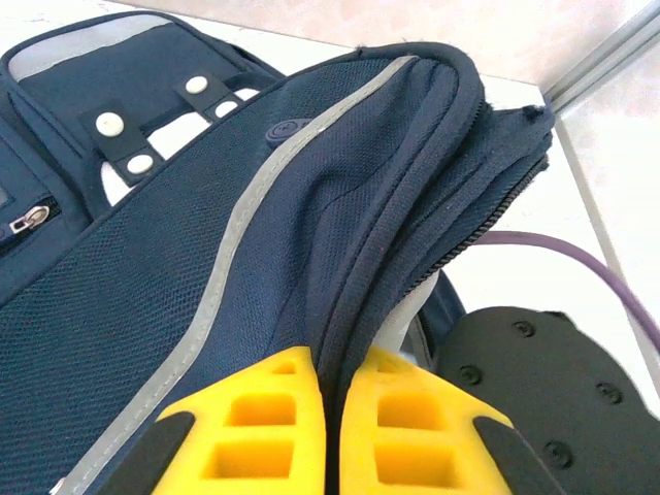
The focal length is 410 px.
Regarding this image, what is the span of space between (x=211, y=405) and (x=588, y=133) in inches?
27.25

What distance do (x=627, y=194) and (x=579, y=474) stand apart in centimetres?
57.4

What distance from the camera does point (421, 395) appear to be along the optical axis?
0.230ft

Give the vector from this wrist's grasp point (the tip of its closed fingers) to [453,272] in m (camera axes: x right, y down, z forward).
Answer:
(0.130, -0.001, 0.329)

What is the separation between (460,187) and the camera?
3.26 inches

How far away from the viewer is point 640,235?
0.521 metres

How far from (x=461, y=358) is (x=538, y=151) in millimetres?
64

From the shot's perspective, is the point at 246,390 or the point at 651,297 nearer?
the point at 246,390

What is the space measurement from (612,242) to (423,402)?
0.615 metres

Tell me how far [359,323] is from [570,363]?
77 mm

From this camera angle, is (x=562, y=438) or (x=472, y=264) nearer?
(x=562, y=438)

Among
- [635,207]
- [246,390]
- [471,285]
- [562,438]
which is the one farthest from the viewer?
[635,207]

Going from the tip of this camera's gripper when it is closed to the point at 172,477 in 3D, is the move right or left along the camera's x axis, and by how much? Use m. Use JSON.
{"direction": "left", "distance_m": 0.020}

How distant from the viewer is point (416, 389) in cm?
7.2

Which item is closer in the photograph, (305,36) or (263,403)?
(263,403)

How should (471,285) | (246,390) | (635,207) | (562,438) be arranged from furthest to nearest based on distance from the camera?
(635,207), (471,285), (562,438), (246,390)

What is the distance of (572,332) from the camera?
0.125 m

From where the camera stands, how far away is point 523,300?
445 millimetres

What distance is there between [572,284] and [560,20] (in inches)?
12.74

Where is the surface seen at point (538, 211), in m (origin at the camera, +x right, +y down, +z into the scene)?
(0.266, -0.043, 0.508)

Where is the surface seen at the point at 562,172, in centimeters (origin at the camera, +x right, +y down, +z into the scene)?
(32.5, -10.1, 55.6)

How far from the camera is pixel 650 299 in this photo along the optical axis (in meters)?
0.510

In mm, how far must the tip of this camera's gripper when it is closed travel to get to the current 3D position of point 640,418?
85

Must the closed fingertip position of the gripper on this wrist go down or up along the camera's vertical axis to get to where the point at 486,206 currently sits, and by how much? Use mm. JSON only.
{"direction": "up", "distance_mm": 38}

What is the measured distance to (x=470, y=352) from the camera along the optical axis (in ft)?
0.394

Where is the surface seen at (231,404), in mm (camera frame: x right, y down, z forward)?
(-16, 26, 67)

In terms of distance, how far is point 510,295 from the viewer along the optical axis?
0.442m
